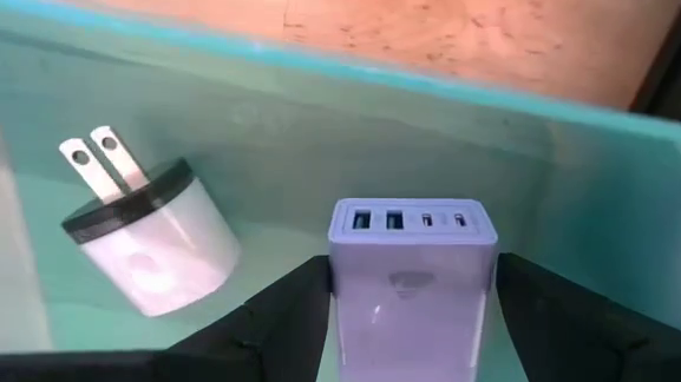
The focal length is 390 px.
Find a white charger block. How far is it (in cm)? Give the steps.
Location: (413, 245)
Endpoints: (334, 292), (486, 292)
Size in the image = 486 − 334 = 152 px
Real size ≈ 4.0 cm
Distance = focal length × real size / size in the image = 390 × 4.0 / 152 = 10.3 cm
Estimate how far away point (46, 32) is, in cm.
10.5
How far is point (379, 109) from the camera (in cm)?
11.4
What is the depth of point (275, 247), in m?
0.134
